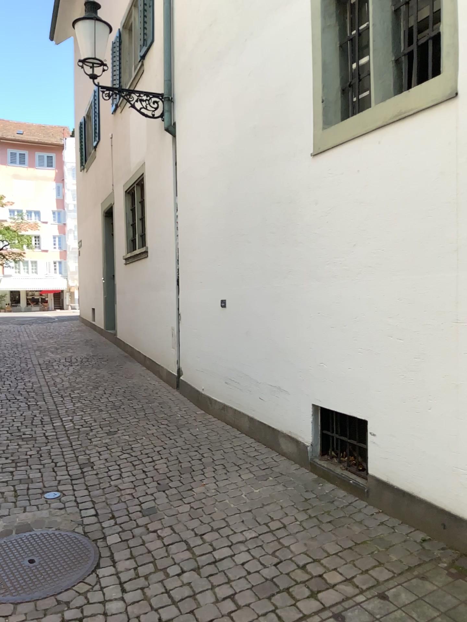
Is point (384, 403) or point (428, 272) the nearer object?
point (428, 272)

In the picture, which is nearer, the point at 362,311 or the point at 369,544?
the point at 369,544

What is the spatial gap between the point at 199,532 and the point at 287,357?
5.16ft

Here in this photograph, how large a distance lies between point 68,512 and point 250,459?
143cm

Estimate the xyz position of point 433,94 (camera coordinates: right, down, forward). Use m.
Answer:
(1.08, -1.17, 2.83)

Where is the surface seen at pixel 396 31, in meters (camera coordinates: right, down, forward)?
(1.18, -2.03, 3.78)

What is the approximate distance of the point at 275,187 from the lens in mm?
4285

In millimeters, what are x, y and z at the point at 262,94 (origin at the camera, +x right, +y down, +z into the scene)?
(242, -1841, 4441)

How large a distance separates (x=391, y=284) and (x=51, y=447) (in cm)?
327

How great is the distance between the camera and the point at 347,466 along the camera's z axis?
3.64 metres

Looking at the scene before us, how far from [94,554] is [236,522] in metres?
0.84

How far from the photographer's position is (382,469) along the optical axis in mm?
3205

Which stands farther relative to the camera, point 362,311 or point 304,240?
point 304,240

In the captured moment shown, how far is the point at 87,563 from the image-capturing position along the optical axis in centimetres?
287

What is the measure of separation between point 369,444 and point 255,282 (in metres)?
1.87

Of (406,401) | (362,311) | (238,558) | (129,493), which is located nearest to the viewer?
(238,558)

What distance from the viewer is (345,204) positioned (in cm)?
349

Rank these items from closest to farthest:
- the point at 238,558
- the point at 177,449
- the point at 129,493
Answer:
the point at 238,558, the point at 129,493, the point at 177,449

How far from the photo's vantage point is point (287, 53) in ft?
13.3

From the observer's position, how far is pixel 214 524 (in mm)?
3178

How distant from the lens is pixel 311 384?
3.90m

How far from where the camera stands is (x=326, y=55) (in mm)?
3748

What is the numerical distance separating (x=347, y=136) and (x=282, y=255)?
1114 millimetres
